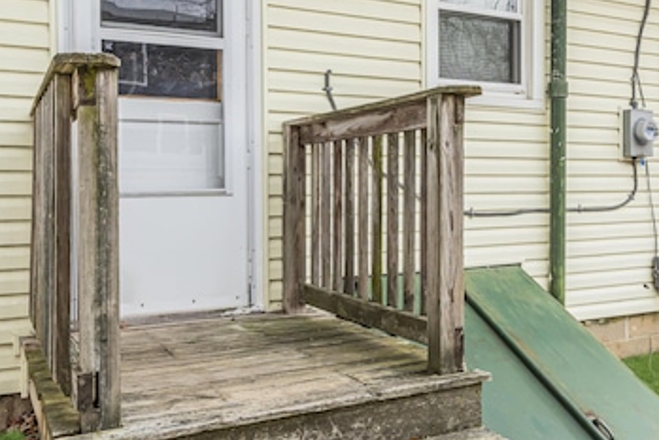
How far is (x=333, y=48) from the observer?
13.6 ft

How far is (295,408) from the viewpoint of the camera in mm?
2307

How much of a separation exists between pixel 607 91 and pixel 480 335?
7.42ft

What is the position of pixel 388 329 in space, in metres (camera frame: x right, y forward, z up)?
(0.24, 2.97, -0.43)

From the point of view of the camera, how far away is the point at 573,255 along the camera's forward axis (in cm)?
491

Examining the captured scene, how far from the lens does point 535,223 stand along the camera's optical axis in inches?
187

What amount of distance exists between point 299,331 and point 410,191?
994 mm

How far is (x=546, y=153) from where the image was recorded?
15.6 feet

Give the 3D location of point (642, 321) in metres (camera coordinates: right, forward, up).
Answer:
(2.26, 5.20, -0.74)

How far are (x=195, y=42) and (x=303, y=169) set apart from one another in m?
0.82

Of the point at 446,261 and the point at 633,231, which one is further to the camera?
the point at 633,231

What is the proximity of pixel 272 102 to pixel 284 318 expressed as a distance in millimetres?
1122

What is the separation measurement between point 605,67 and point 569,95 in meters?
0.40

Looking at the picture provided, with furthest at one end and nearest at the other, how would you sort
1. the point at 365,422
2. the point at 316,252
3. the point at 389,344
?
1. the point at 316,252
2. the point at 389,344
3. the point at 365,422

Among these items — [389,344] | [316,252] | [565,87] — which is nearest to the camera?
[389,344]

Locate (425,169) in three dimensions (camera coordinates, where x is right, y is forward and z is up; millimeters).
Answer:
(346, 2653, 183)

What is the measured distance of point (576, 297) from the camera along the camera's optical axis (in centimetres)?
492

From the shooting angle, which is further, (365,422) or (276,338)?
(276,338)

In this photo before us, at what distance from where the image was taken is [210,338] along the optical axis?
3.36m

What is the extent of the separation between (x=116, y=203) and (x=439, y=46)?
290 cm

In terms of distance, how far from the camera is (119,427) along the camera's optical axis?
2.16m

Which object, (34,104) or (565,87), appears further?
(565,87)

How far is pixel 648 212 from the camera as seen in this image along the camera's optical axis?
5.15 m
